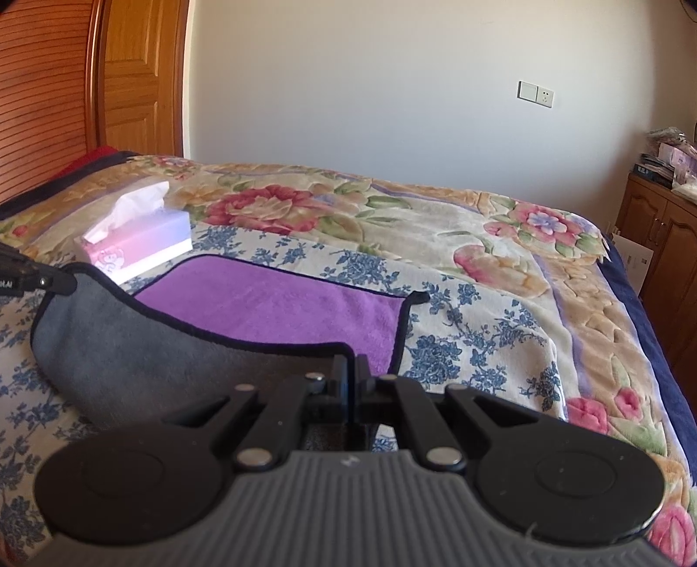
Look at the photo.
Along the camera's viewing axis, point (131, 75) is 40.1 in out.
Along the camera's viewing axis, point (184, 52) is 48.8 in out.
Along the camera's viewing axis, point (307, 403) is 3.4 in out.
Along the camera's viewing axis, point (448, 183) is 51.9 in out.
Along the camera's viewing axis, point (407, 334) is 10.8 in out.
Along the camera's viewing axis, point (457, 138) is 47.5 in out.
